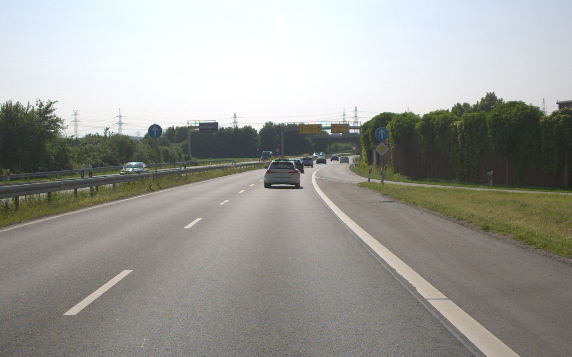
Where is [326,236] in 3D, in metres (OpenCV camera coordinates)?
(0.82, 1.16, 19.51)

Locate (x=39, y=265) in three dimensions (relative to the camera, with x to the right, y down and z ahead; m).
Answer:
(-3.37, 1.24, 14.07)

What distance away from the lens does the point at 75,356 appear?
25.5 ft

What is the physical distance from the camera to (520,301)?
1091 centimetres

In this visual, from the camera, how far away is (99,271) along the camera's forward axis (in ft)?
44.1

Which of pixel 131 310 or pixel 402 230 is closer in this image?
pixel 131 310

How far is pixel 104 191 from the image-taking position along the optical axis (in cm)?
3800

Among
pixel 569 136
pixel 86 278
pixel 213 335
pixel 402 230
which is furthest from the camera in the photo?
pixel 569 136

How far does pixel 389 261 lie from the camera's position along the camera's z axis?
15.0m

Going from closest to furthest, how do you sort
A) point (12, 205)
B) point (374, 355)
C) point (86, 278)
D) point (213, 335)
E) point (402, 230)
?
point (374, 355) < point (213, 335) < point (86, 278) < point (402, 230) < point (12, 205)

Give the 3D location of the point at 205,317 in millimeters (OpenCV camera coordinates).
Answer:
(-758, 1366, 9824)

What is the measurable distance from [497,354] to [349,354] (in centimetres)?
116

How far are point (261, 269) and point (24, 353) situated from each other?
6234mm

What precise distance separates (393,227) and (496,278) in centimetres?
927

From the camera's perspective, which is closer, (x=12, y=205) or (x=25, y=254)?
(x=25, y=254)

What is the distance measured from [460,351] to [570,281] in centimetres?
519

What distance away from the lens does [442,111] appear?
75827 millimetres

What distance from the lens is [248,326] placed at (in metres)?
9.17

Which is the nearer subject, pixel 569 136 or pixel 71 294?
pixel 71 294

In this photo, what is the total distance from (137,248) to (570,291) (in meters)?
7.50

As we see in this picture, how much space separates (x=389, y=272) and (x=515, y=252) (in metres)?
3.87

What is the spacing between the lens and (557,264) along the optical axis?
1487 cm

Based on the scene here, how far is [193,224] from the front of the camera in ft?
74.4
